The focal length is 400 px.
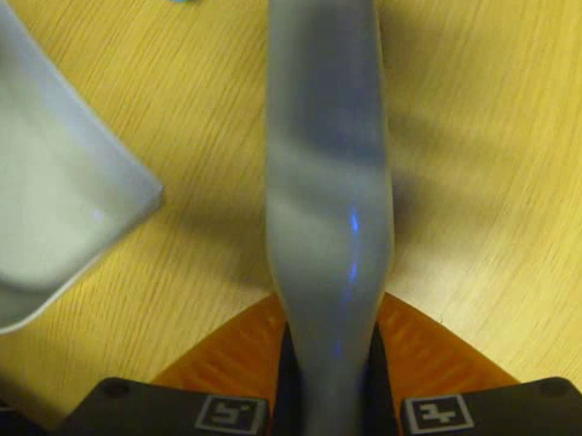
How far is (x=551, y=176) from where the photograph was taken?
14.5cm

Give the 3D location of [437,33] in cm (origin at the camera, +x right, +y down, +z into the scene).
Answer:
(6.2, -8.7, 13.8)

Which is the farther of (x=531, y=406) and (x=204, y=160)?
(x=204, y=160)

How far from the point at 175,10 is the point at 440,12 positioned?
124 millimetres

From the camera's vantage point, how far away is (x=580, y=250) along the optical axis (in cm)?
15.2

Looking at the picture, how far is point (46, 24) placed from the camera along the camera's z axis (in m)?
0.161

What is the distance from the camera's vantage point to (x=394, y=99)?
147 mm

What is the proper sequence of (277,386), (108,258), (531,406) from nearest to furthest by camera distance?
(531,406), (277,386), (108,258)

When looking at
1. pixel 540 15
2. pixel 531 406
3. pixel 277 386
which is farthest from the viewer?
pixel 540 15

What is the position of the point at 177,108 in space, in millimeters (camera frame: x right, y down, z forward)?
(-52, -54, 164)

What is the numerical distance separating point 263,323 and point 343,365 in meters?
0.033

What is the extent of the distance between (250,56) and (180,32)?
38mm

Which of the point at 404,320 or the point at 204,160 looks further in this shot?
the point at 204,160

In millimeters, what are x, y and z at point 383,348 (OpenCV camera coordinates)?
(26, 44, 106)

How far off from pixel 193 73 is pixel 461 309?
0.568ft

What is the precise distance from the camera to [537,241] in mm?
153

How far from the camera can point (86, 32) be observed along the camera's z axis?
0.160 m

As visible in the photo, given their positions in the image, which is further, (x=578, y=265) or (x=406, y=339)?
(x=578, y=265)

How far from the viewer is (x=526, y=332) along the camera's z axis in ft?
0.537

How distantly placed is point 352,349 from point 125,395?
6.1 centimetres

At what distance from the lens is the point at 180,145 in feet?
0.547

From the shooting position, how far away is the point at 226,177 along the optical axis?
0.546 ft

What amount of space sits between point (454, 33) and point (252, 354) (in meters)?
0.159
